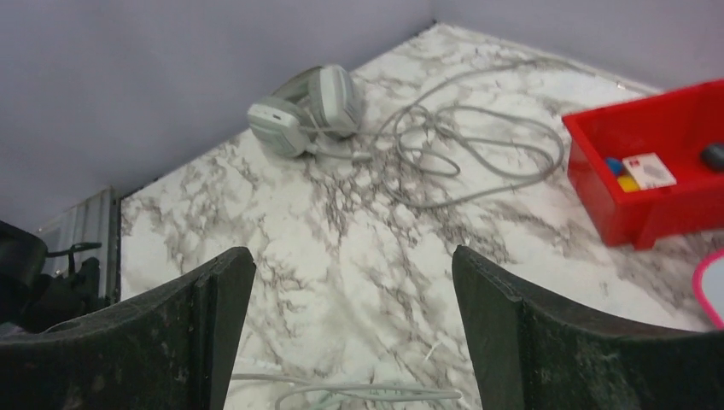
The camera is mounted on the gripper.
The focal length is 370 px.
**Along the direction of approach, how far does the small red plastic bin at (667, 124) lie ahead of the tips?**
21.2 cm

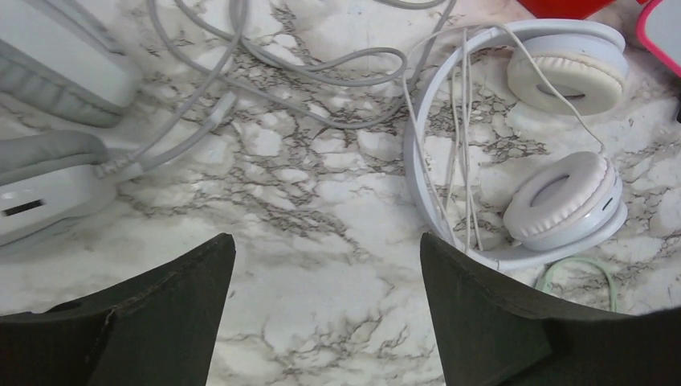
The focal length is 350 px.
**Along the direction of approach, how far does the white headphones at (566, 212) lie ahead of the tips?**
6.7 cm

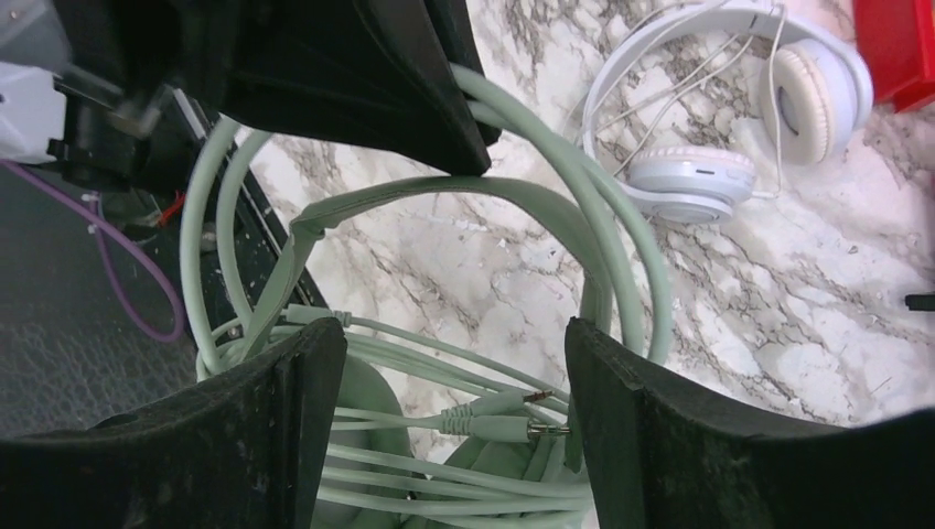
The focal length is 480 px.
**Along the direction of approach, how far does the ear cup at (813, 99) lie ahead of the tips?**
22.2 cm

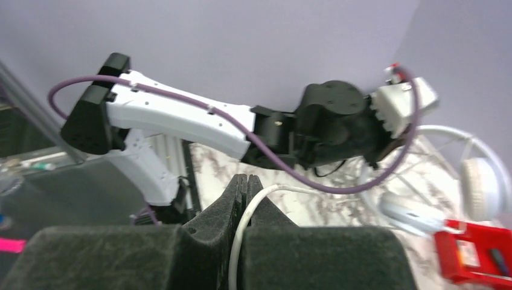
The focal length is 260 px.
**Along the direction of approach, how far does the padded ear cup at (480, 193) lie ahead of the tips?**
9.5 cm

